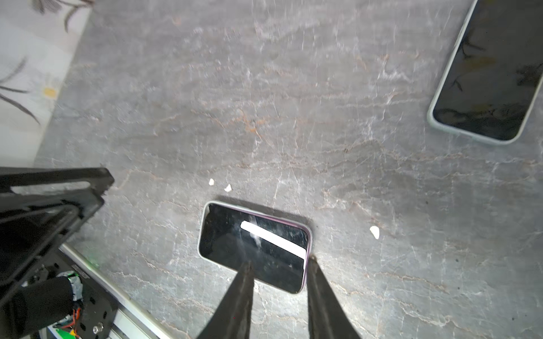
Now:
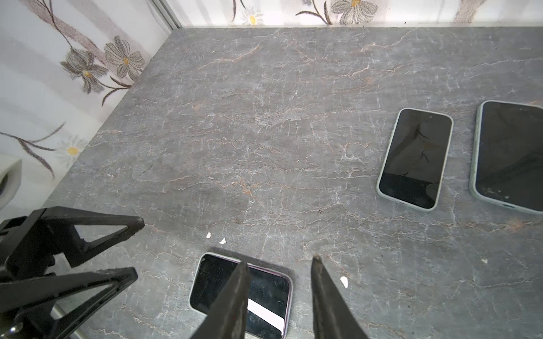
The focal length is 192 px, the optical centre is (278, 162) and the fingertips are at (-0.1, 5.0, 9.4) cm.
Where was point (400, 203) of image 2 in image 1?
[462, 135]
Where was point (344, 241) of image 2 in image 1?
[376, 185]
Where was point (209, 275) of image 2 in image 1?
[217, 225]
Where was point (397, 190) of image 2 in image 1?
[462, 117]
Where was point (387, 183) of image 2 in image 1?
[445, 108]
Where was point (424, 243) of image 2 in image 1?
[489, 186]
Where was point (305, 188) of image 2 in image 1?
[327, 122]
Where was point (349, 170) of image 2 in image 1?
[389, 93]
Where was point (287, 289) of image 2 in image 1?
[306, 240]
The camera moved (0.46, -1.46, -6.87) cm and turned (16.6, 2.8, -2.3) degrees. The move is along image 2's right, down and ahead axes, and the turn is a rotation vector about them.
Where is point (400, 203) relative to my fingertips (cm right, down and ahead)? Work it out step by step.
In image 1: (462, 135)
Lens distortion: small
Without the rotation = (462, 135) rotated by (-16.6, -2.8, 2.3) degrees = (446, 198)
Shift in x = 446 - 400 = 46 px
Pixels from centre = 446 - 278 = 168 px
Depth = (focal length × move right - pixels from centre × move ahead) / shift = (192 × 0.46 - 168 × (-6.87)) / 46 = (88.32 - (-1154.16)) / 46 = 1242.48 / 46 = 27.0 cm
Right of the camera ≈ 17.1 cm
Down from the camera ≈ 5.4 cm
Offset = (right, down, depth) - fingertips = (17.1, 5.4, 27.0) - (-0.1, 5.0, 9.4) = (17.2, 0.4, 17.6) cm
Between the fingers? no
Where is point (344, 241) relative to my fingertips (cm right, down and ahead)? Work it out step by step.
In image 1: (376, 185)
Lens distortion: small
Without the rotation = (376, 185) rotated by (-16.6, -2.8, 2.3) degrees = (370, 248)
Shift in x = 370 - 344 = 26 px
Pixels from centre = 370 - 278 = 92 px
Depth = (focal length × move right - pixels from centre × move ahead) / shift = (192 × 0.46 - 92 × (-6.87)) / 26 = (88.32 - (-632.04)) / 26 = 720.36 / 26 = 27.7 cm
Right of the camera ≈ 9.4 cm
Down from the camera ≈ 10.6 cm
Offset = (right, down, depth) - fingertips = (9.4, 10.6, 27.7) - (-0.1, 5.0, 9.4) = (9.5, 5.6, 18.3) cm
Between the fingers? no
